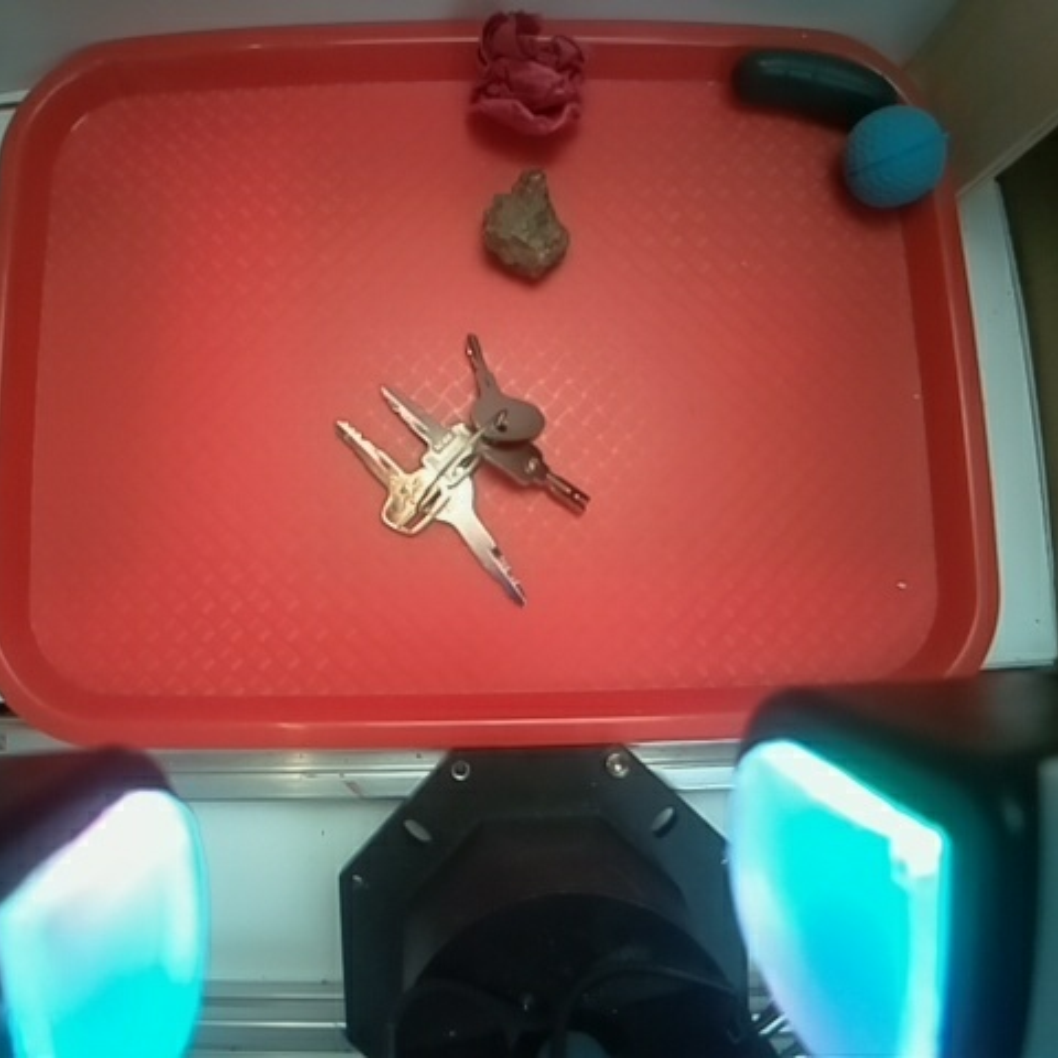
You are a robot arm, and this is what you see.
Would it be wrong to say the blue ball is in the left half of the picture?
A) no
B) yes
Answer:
B
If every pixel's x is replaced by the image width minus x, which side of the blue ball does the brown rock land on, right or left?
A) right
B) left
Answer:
A
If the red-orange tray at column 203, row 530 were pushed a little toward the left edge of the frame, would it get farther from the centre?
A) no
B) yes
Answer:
B
